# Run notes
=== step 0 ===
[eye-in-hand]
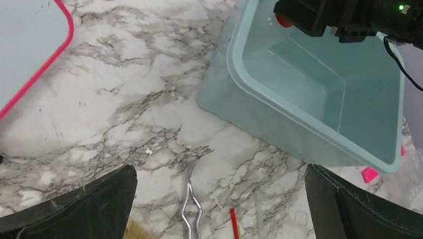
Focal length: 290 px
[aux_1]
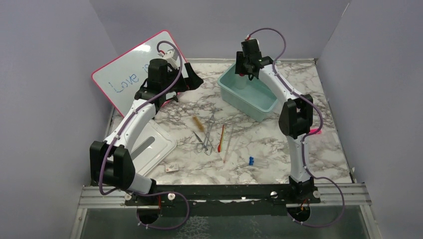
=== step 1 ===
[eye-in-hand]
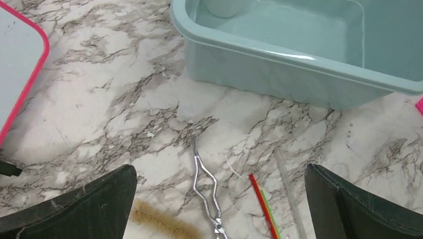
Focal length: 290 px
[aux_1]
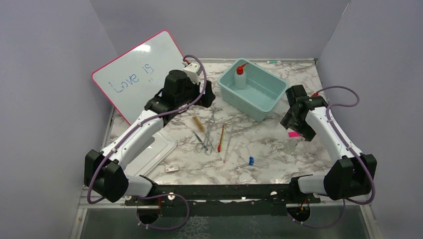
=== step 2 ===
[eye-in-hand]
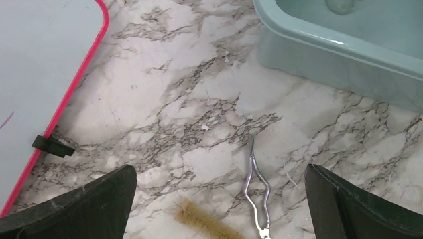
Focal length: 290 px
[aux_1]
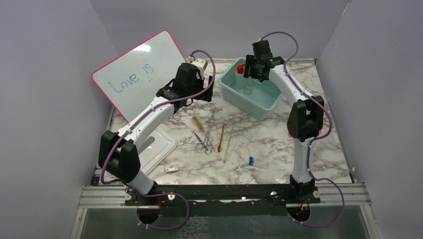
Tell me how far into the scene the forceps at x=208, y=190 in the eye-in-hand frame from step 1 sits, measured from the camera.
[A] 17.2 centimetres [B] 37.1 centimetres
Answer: B
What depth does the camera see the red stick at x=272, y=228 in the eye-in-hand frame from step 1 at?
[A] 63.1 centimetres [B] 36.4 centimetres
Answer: B
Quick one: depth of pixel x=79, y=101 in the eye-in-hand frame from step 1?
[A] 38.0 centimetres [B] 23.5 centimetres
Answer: A
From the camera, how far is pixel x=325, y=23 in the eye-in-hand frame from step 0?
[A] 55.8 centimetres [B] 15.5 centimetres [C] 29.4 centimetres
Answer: C
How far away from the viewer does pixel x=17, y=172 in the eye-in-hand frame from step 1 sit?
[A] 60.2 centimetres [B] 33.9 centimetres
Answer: B
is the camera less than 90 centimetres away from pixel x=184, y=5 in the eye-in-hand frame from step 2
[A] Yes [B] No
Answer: A
